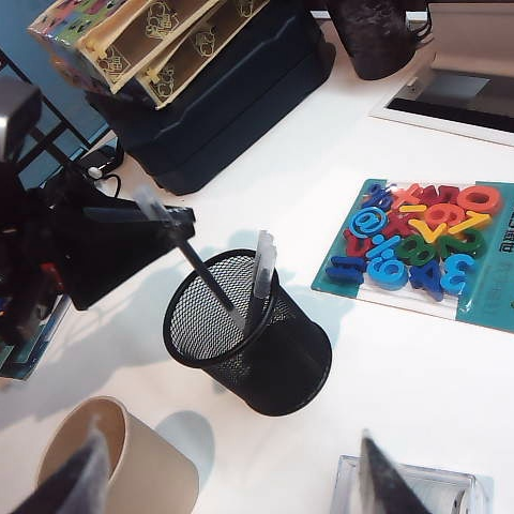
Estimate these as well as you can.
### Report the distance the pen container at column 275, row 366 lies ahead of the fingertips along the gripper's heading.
17.6 cm

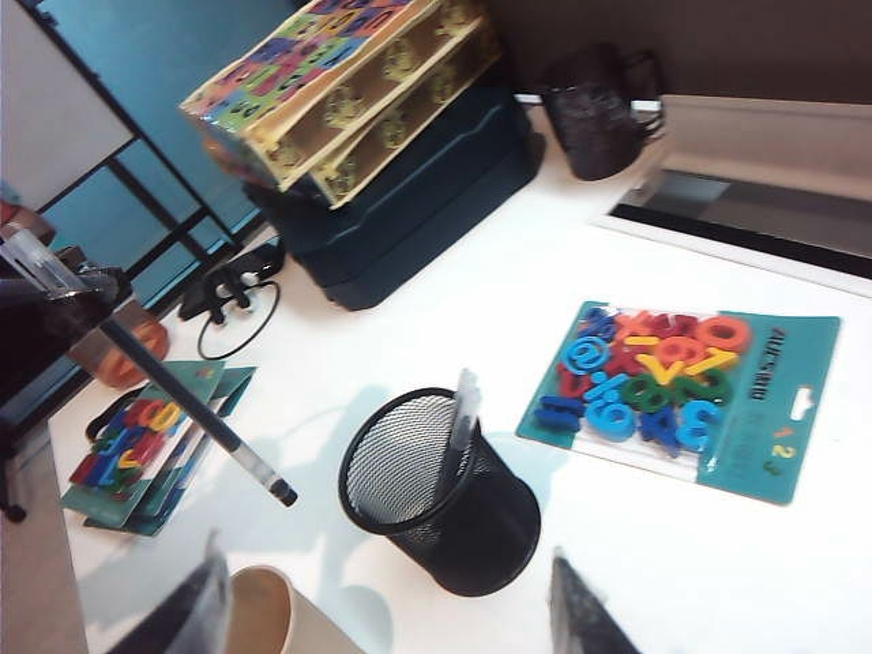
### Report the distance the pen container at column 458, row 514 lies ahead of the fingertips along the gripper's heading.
16.2 cm

